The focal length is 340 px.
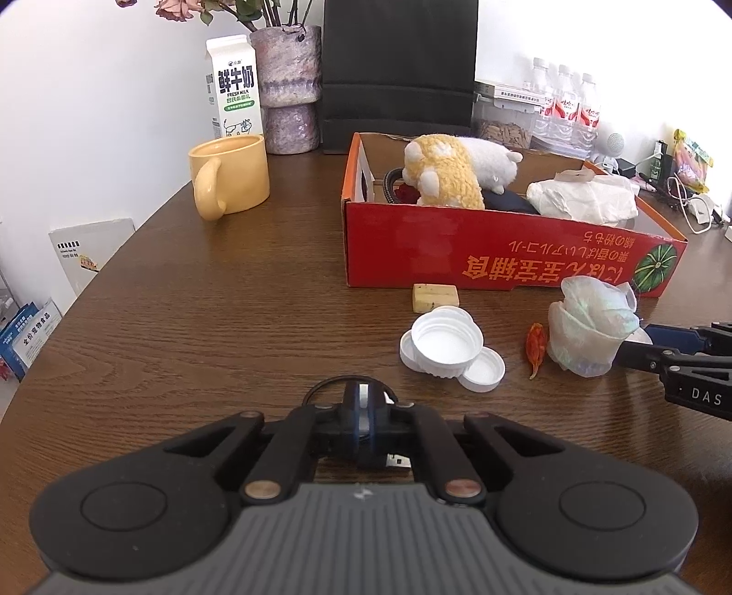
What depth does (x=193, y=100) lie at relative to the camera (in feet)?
1.87

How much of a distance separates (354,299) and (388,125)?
0.41m

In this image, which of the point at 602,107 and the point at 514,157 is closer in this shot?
the point at 514,157

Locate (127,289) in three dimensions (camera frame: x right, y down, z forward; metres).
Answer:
(-0.219, -0.015, 0.261)

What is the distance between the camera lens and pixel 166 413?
17.0 cm

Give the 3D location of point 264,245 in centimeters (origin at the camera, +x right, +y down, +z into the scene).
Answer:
(-9.4, -5.8, 31.2)

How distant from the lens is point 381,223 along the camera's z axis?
0.22 metres

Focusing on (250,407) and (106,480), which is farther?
(250,407)

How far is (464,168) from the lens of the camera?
27.0cm

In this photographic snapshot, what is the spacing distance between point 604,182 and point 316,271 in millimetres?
291

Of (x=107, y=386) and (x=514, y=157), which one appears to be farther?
(x=514, y=157)

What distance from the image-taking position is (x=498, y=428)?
0.08 metres

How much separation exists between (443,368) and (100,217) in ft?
3.34

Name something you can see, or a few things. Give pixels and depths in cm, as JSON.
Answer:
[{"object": "counter", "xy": [183, 321], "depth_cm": 23.1}]

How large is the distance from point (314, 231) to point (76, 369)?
0.25m

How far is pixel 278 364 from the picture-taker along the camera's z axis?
20.3 centimetres

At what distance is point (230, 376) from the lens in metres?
0.20

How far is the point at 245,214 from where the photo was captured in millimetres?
367
